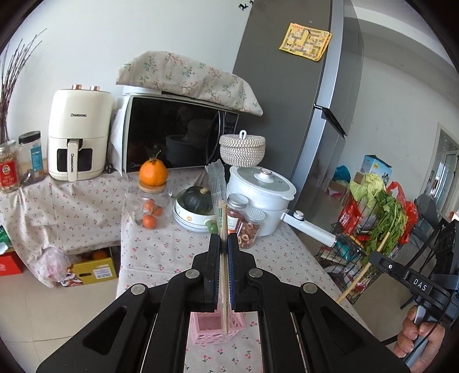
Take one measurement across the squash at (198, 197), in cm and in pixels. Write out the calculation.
Physical size: about 8.8 cm
Edge pixels: (195, 213), (201, 186)
Size in pixels = sqrt((201 - 195)^2 + (213 - 186)^2) = 28 px
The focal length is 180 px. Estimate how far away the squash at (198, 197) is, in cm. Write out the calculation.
Depth = focal length * physical size / size in pixels = 180 * 8.8 / 28 = 56.6 cm
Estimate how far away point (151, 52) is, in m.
0.340
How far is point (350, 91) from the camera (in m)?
0.778
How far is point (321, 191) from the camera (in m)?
1.252
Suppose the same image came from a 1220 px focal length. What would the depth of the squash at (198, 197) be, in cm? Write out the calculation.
Depth = focal length * physical size / size in pixels = 1220 * 8.8 / 28 = 383.4 cm
